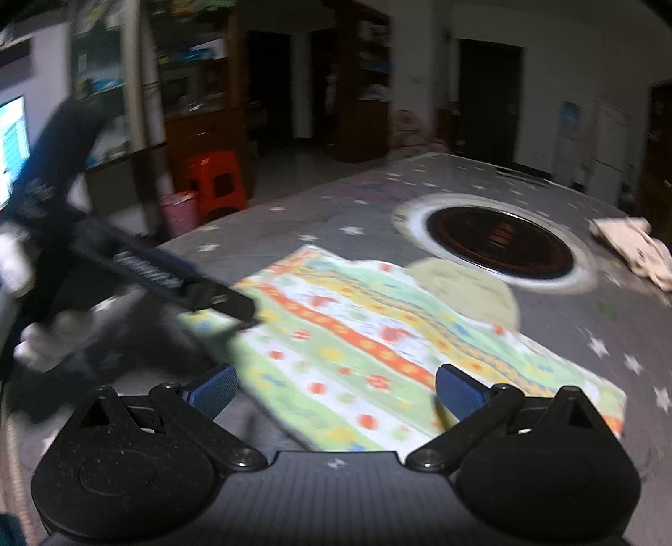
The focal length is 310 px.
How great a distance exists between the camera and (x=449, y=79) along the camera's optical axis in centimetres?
352.7

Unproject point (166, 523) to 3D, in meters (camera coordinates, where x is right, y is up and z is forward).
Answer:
(-0.027, -0.037, 0.033)

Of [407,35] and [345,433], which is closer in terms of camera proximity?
[345,433]

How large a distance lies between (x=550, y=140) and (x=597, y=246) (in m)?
4.342

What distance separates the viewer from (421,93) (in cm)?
331.5

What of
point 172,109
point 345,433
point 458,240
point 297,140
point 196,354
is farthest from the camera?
point 297,140

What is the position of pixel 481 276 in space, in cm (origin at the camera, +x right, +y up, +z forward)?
(13.3, 1.3, 26.4)

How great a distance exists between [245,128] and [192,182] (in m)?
0.689

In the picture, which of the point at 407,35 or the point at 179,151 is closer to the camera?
the point at 179,151

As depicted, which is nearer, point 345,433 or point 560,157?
point 345,433

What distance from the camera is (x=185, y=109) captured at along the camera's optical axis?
172.7 cm

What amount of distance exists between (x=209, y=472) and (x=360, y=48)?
3.989 meters

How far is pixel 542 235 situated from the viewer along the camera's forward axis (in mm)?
410

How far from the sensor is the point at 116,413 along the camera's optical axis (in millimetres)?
62

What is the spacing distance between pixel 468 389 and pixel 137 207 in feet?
6.890

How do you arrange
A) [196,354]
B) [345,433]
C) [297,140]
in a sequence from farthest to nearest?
[297,140] > [196,354] > [345,433]

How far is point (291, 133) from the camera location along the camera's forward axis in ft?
14.773

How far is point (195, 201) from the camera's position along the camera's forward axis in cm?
168.6

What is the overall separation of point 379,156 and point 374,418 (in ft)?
13.501

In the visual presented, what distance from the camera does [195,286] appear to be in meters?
0.150

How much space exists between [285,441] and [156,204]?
6.059 ft

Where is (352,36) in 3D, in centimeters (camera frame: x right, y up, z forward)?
(19.1, 294.8, 273.3)

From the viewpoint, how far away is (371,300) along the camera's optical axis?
0.762 feet
